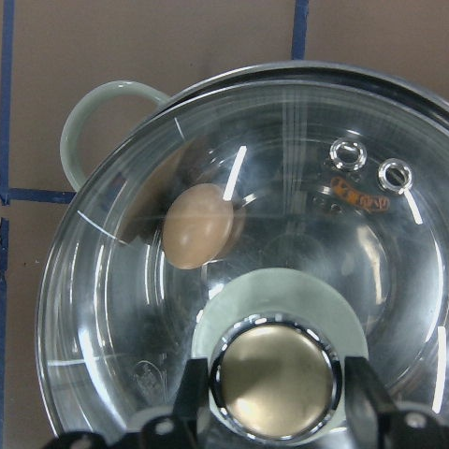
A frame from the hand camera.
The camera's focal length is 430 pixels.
<question>Which way should the camera turn, left or right, for the lid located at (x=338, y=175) to leave the frame before whatever is at the centre of the current view does?</question>
<answer>left</answer>
<question>For someone facing the camera, would it be right to tell them the lid is on their right compared to the egg located at (x=198, y=220)?</question>
<answer>no</answer>
